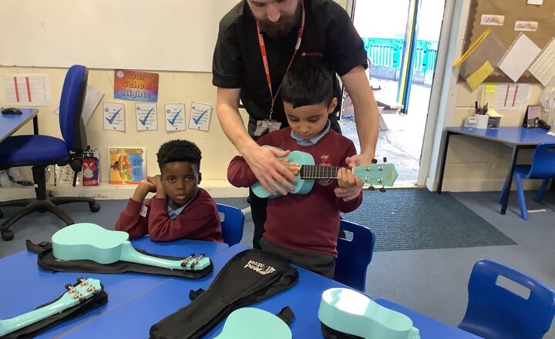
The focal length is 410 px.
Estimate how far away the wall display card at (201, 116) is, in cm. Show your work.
Edge pixels: (202, 103), (198, 130)
Physical size ~ 23.7 cm
Size in pixels = sqrt((202 - 198)**2 + (130 - 103)**2) = 27 px
Depth = focal length * physical size / size in pixels = 410 * 23.7 / 27 = 359.9 cm
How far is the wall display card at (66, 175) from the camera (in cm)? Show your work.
Edge pixels: (54, 176), (82, 176)
Physical size ~ 23.8 cm
Size in pixels = 82 - 54 = 28 px
Depth = focal length * physical size / size in pixels = 410 * 23.8 / 28 = 348.5 cm
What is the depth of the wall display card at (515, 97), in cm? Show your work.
Edge pixels: (495, 96), (530, 96)
Physical size ~ 33.3 cm
Size in pixels = 530 - 495 = 35 px
Depth = focal length * physical size / size in pixels = 410 * 33.3 / 35 = 390.1 cm
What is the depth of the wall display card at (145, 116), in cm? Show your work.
Edge pixels: (146, 102), (146, 130)
Physical size ~ 23.9 cm
Size in pixels = 130 - 102 = 28 px
Depth = focal length * physical size / size in pixels = 410 * 23.9 / 28 = 350.0 cm
